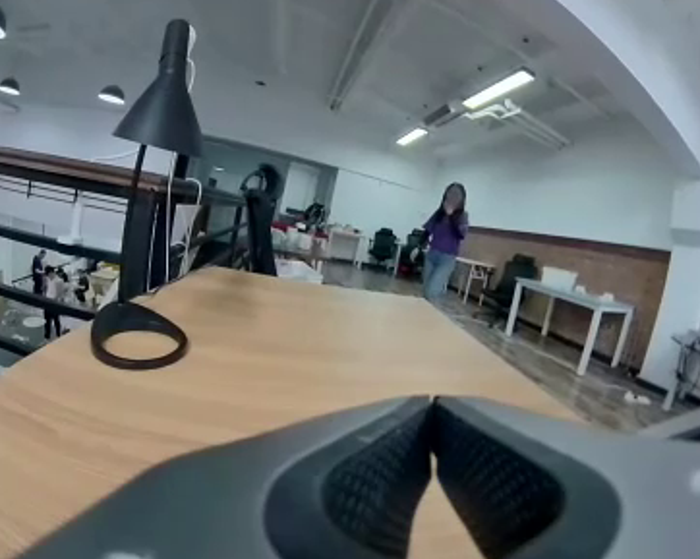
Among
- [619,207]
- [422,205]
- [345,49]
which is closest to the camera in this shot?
[619,207]

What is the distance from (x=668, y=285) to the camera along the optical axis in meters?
1.74

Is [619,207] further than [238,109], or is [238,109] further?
[238,109]

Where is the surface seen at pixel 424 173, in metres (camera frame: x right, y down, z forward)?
(1.458, -2.170, 5.544)

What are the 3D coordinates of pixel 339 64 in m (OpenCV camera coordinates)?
(-0.309, -3.231, 3.843)

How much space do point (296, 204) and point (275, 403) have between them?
5424 millimetres

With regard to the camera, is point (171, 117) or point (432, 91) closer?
point (171, 117)

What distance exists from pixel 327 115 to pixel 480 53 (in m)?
3.13

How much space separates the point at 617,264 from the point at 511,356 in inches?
66.58

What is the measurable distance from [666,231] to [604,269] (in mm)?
848

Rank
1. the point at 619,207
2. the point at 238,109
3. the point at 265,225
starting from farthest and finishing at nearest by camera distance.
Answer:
the point at 238,109, the point at 619,207, the point at 265,225

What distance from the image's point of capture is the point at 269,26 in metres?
3.16

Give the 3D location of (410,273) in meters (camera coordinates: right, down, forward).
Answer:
(1.211, -0.108, 5.792)

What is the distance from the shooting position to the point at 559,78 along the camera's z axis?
218.7 cm

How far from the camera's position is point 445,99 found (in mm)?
3938

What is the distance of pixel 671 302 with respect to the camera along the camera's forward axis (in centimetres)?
169.1

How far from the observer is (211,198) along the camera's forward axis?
1290mm

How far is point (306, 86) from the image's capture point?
189.82 inches

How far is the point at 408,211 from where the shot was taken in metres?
5.63

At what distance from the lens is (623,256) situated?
233.4 centimetres

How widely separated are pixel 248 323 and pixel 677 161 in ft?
10.19

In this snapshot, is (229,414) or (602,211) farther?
(602,211)

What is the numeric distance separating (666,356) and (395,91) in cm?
512.0
